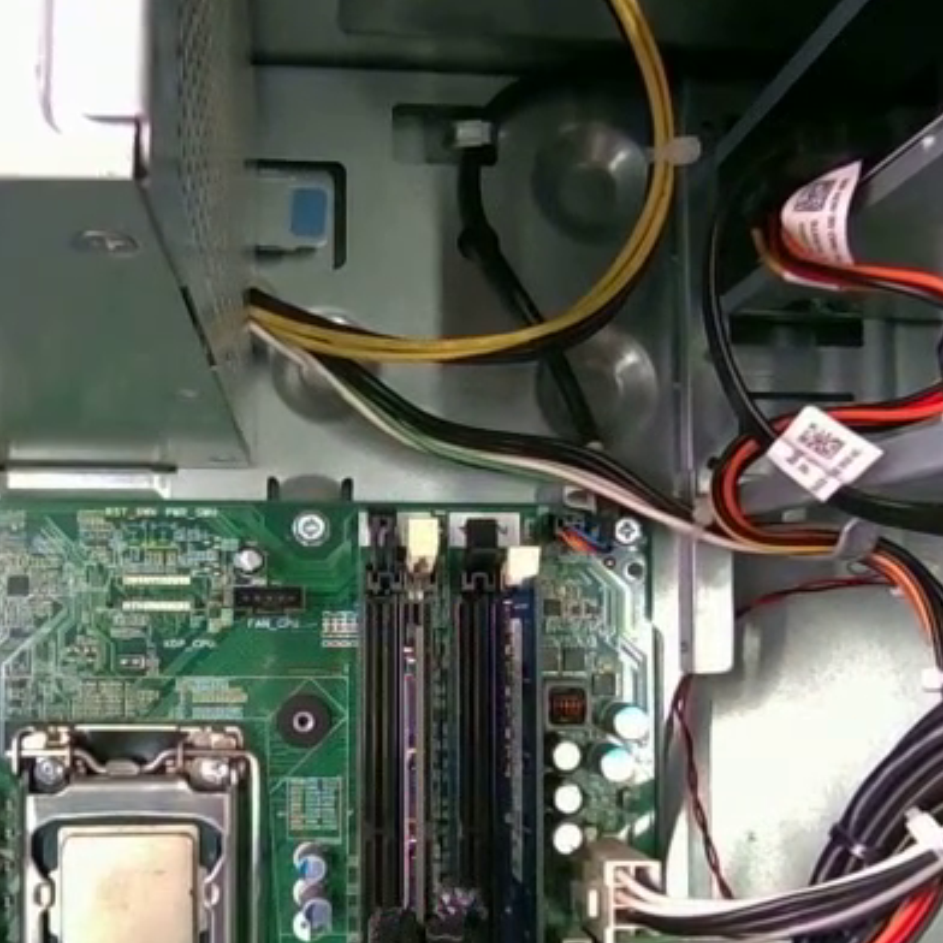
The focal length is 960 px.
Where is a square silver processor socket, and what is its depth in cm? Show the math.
Position in the image: (128, 879)
Opposite edges: (56, 900), (198, 900)
Size in the image = 198 - 56 = 142 px
Real size ≈ 3.0 cm
Distance = focal length * real size / size in the image = 960 * 3.0 / 142 = 20.3 cm
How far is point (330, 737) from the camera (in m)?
0.22
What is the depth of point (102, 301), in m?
0.11
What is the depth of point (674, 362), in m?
0.23
